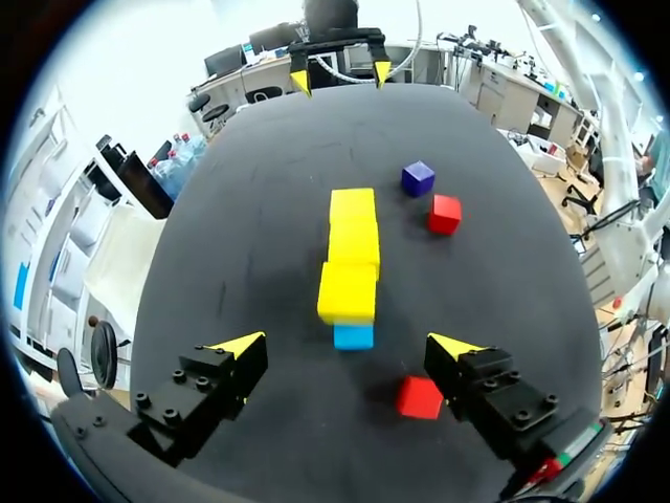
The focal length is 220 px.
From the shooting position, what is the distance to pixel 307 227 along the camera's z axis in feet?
0.85

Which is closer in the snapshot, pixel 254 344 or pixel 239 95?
pixel 254 344

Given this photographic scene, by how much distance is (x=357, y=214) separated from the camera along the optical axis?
0.475 ft

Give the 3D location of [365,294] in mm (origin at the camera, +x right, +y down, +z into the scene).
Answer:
(11, 21, 117)

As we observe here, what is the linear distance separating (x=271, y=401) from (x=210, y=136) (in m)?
2.98

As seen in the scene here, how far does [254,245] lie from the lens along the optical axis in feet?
0.84

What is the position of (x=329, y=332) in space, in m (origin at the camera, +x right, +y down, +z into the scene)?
(-0.015, 0.071, 0.196)

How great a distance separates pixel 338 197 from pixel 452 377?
132 millimetres

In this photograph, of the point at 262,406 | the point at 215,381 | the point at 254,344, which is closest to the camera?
the point at 215,381

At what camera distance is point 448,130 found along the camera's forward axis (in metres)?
0.35

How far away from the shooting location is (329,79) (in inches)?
67.56

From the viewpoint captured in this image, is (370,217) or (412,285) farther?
(412,285)

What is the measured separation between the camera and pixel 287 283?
0.739 ft

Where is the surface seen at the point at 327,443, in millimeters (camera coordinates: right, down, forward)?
(-16, 165, 142)

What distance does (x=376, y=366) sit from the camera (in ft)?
0.58

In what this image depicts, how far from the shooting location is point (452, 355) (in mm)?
74

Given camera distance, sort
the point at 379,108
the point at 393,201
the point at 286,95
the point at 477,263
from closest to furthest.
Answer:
the point at 477,263
the point at 393,201
the point at 379,108
the point at 286,95

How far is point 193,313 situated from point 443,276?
0.29m

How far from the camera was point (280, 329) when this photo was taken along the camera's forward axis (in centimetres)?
20.1

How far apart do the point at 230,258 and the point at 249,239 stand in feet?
0.11

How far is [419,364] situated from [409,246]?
0.12 m

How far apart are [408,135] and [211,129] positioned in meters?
2.71

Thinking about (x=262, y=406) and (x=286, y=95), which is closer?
(x=262, y=406)
